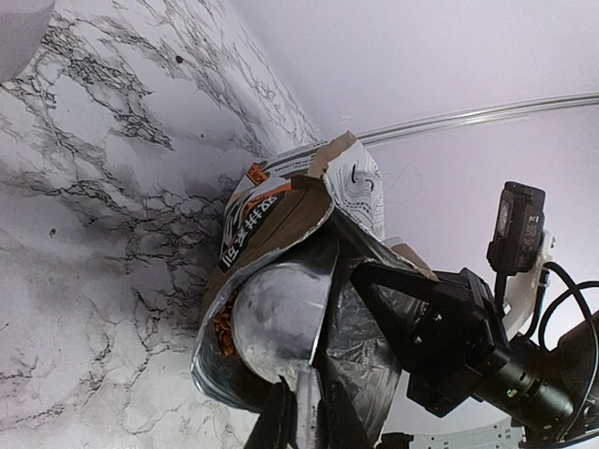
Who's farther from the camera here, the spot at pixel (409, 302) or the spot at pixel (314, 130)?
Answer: The spot at pixel (314, 130)
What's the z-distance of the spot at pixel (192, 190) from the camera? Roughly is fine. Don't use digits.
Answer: Twenty-eight centimetres
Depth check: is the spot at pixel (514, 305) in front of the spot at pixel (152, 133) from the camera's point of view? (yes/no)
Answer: Yes
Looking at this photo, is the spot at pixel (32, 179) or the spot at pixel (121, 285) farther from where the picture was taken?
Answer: The spot at pixel (121, 285)
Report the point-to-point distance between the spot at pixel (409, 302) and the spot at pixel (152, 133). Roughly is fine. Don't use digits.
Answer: Twenty-four centimetres
